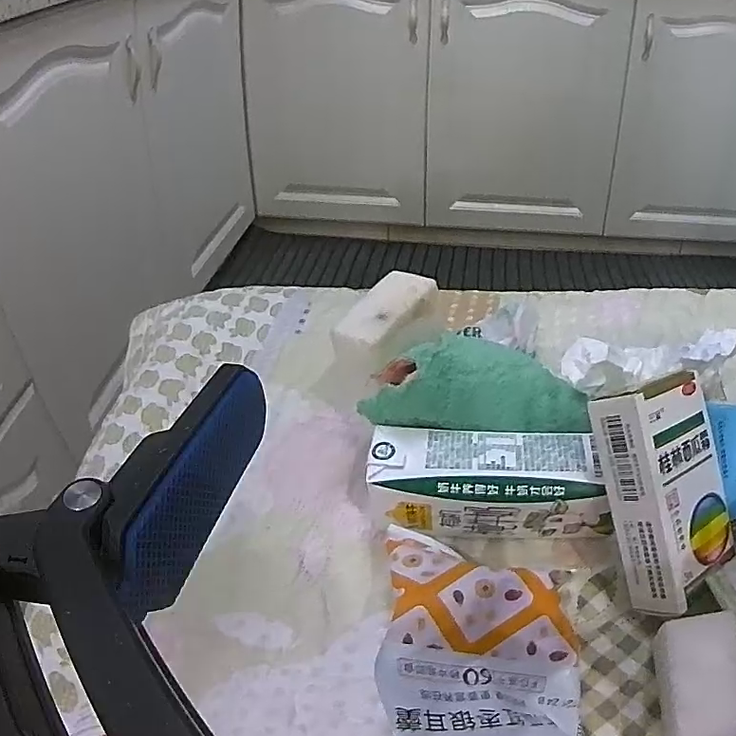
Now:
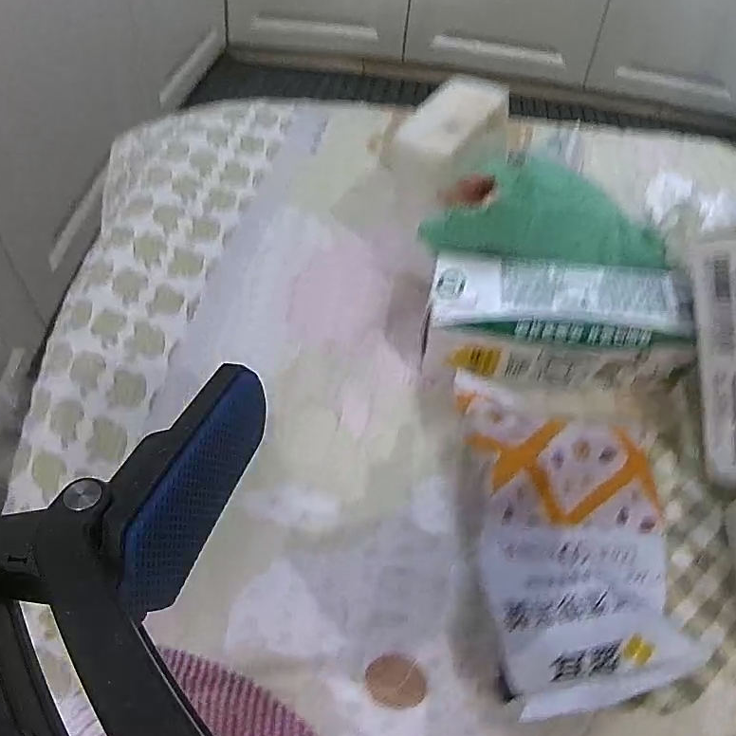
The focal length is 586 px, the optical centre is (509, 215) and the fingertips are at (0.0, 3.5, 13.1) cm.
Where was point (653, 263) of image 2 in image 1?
[579, 422]
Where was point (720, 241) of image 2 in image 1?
[611, 402]
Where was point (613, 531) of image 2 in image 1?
[521, 660]
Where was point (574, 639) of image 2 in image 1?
out of view
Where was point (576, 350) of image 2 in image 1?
[496, 504]
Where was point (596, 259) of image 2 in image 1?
[519, 423]
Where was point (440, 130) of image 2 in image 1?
[372, 320]
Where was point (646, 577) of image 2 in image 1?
[559, 700]
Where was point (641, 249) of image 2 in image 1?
[569, 411]
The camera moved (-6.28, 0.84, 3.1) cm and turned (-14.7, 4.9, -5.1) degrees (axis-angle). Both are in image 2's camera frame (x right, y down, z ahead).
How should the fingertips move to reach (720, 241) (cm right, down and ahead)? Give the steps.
In image 1: (611, 402)
Lens distortion: small
With the camera's turn undone = (611, 402) rotated by (14.7, -4.9, 5.1) degrees = (547, 250)
Shift in x = 547 - 720 = -173 px
Pixels from centre = 547 - 509 = 38 px
Depth = (focal length * move right - pixels from centre * move ahead) / shift = (586 * (-6.28) - 38 * 3.1) / (-173) = (-3680.08 - 117.8) / (-173) = -3797.88 / (-173) = 22.0 cm
Right of the camera ~ 8.3 cm
Down from the camera ~ 1.0 cm
Offset = (right, down, depth) - fingertips = (8.3, 1.0, 22.0) - (0.0, 3.5, 13.1) = (8.3, -2.5, 8.9) cm
Between the fingers? no
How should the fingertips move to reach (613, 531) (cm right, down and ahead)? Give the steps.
In image 1: (521, 660)
Lens distortion: too large to triangulate
Estimated depth ~ 18.2 cm
Right of the camera ~ 3.7 cm
Down from the camera ~ 11.1 cm
Offset = (right, down, depth) - fingertips = (3.7, 11.1, 18.2) - (0.0, 3.5, 13.1) = (3.7, 7.6, 5.1) cm
Between the fingers? no
